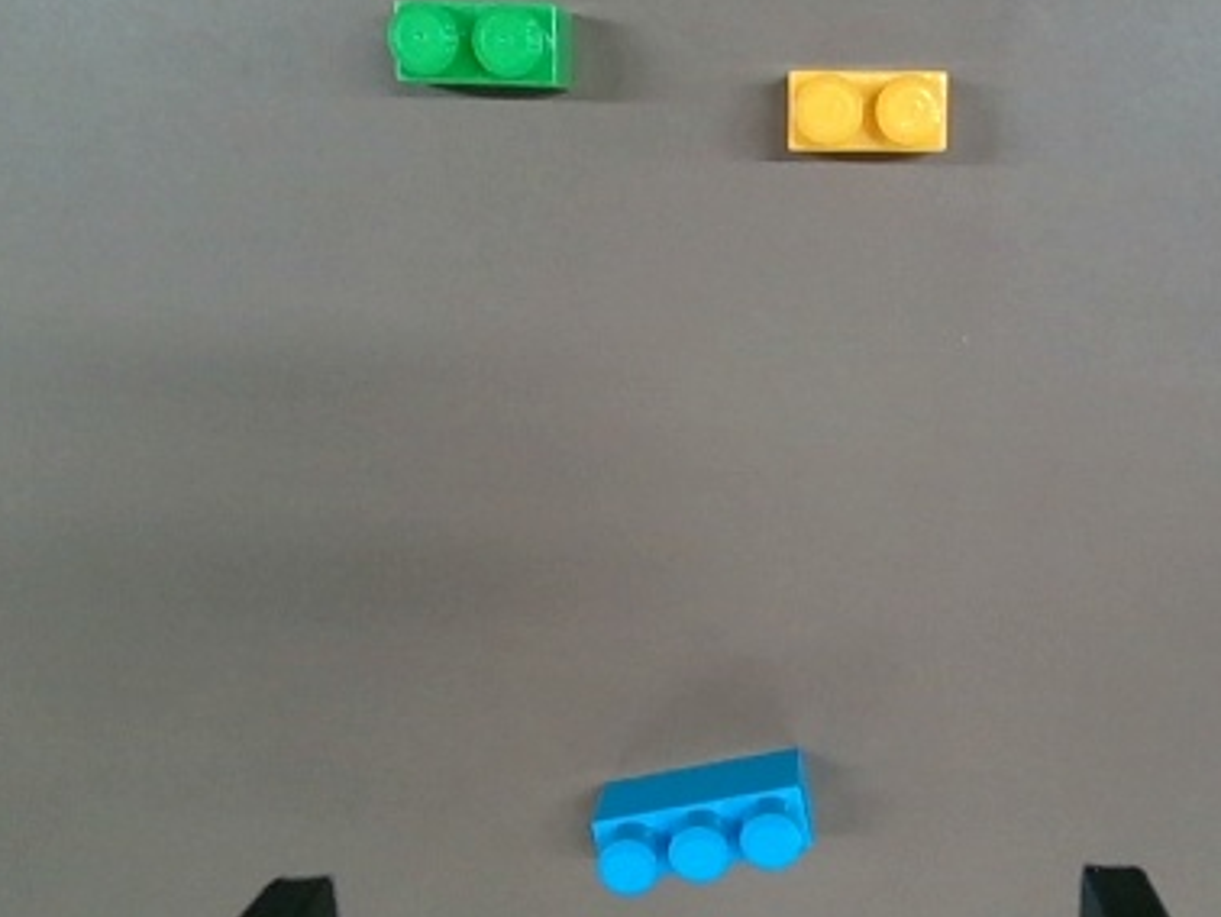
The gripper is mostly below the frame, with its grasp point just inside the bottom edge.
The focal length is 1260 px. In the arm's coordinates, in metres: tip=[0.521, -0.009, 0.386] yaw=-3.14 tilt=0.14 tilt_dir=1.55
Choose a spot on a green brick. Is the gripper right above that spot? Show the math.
Green brick: pixel (450, 43)
Where the gripper would land: (773, 361)
Offset right in the picture ≈ -0.119 m
Offset up in the picture ≈ 0.133 m
Picture right, in the arm's axes = (cos(yaw), sin(yaw)) = (cos(-3.14), sin(-3.14)) = (-1.000, -0.002)
Picture up, in the arm's axes = (-sin(yaw), cos(yaw)) = (0.002, -1.000)
Move = offset right * picture right + offset up * picture up = -0.119 * (-1.000, -0.002) + 0.133 * (0.002, -1.000) = (0.119, -0.133) m
New position = tip + move = (0.521, -0.009) + (0.119, -0.133) = (0.640, -0.142) m
Length of the move = sqrt(0.119^2 + (-0.133)^2) = 0.178 m
Lined up (within 0.02 m)? 0.178 >= 0.02, so no
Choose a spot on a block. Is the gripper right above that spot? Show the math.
Block: pixel (696, 824)
Where the gripper would land: (773, 361)
Offset right in the picture ≈ -0.037 m
Offset up in the picture ≈ -0.197 m
Picture right, in the arm's axes = (cos(yaw), sin(yaw)) = (cos(-3.14), sin(-3.14)) = (-1.000, -0.002)
Picture up, in the arm's axes = (-sin(yaw), cos(yaw)) = (0.002, -1.000)
Move = offset right * picture right + offset up * picture up = -0.037 * (-1.000, -0.002) + (-0.197) * (0.002, -1.000) = (0.037, 0.197) m
New position = tip + move = (0.521, -0.009) + (0.037, 0.197) = (0.558, 0.188) m
Length of the move = sqrt(0.037^2 + 0.197^2) = 0.200 m
Lined up (within 0.02 m)? 0.200 >= 0.02, so no
